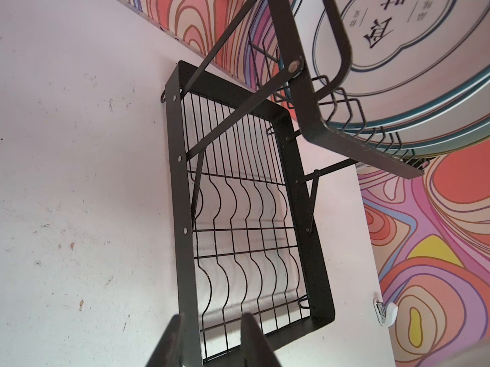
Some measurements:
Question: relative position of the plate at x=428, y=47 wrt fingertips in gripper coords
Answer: Right by 173 millimetres, up by 108 millimetres, forward by 147 millimetres.

